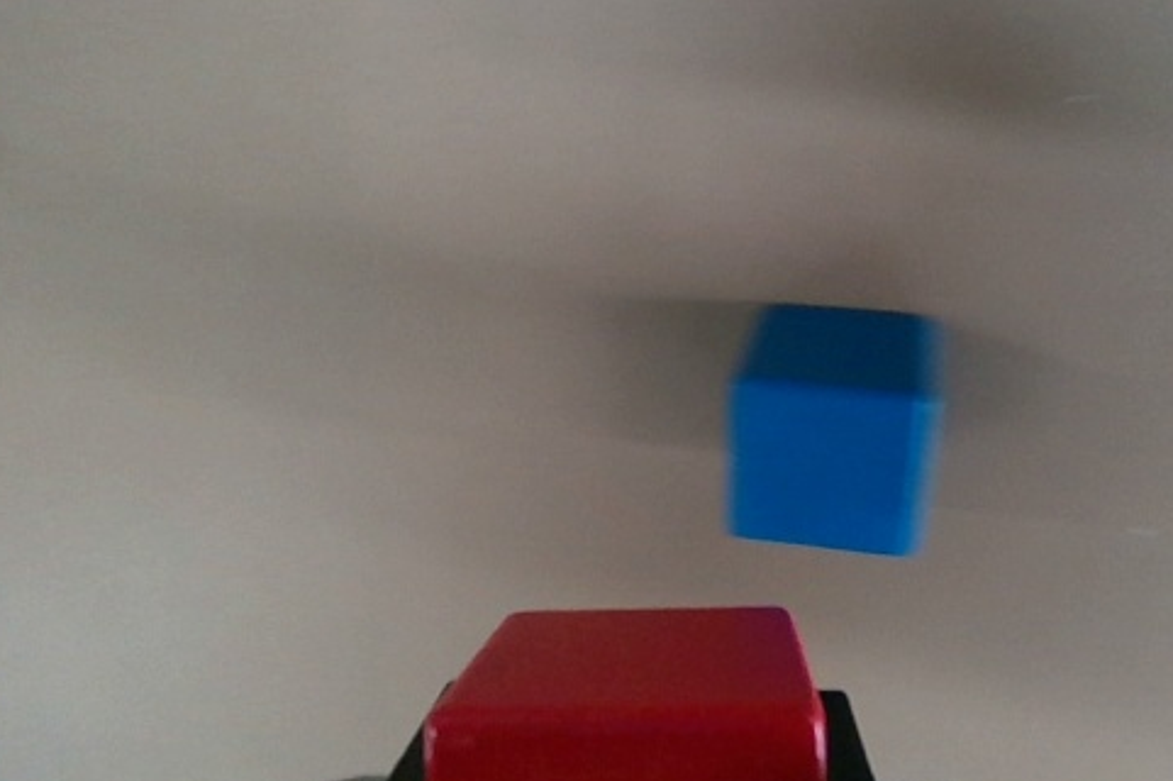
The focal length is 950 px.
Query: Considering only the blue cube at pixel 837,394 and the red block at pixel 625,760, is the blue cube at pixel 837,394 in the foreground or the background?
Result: the background
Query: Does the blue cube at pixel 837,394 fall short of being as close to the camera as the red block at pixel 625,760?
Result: yes
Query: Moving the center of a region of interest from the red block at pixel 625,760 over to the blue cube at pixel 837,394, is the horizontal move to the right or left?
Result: right
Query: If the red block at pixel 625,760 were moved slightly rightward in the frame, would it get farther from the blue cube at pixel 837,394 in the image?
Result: no
